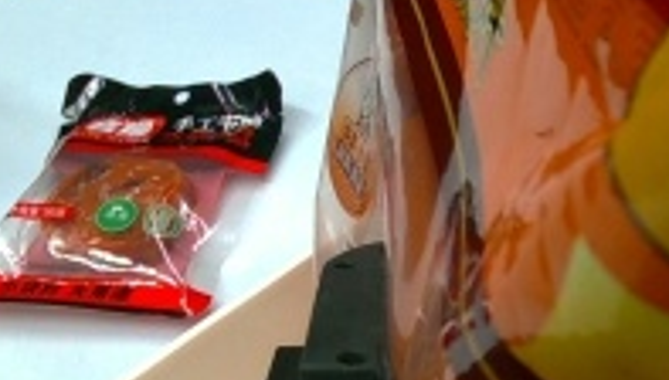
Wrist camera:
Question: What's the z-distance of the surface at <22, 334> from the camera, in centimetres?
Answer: 28.7

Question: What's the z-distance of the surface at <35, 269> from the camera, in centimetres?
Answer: 29.5

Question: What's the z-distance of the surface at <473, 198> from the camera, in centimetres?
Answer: 7.8

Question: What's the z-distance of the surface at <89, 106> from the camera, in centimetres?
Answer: 39.7

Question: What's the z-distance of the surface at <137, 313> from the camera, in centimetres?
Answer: 28.6

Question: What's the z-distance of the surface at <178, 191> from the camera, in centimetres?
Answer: 32.0

